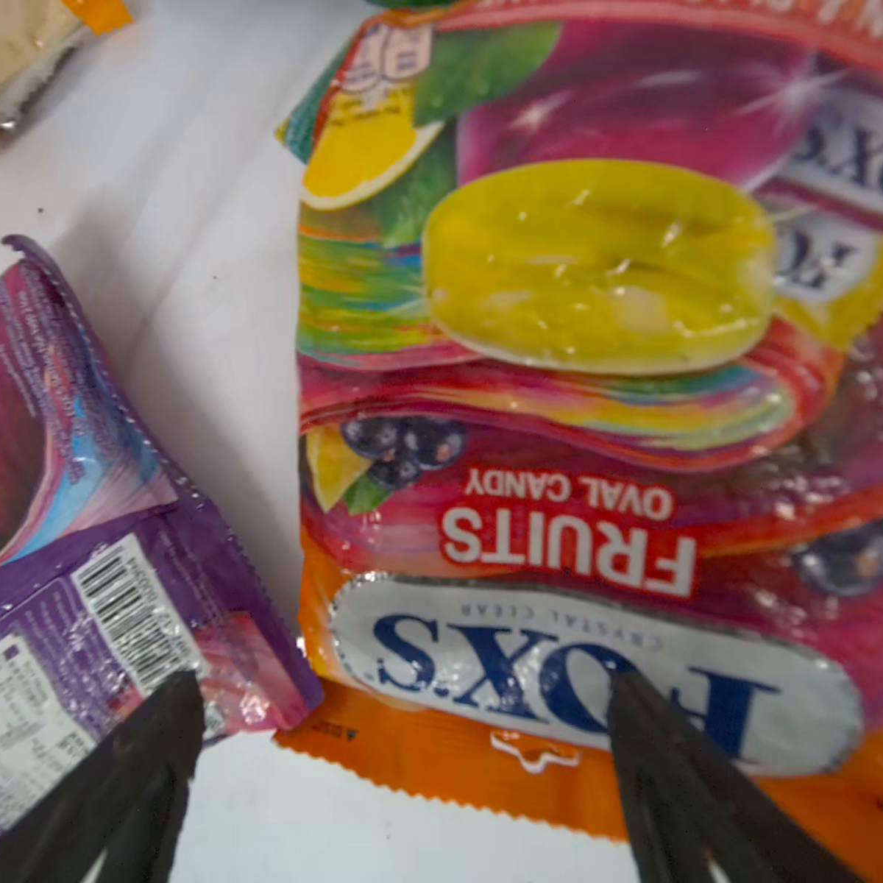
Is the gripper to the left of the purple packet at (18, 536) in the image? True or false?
false

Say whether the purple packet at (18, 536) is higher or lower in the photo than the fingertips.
higher

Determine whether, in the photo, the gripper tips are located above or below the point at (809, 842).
above

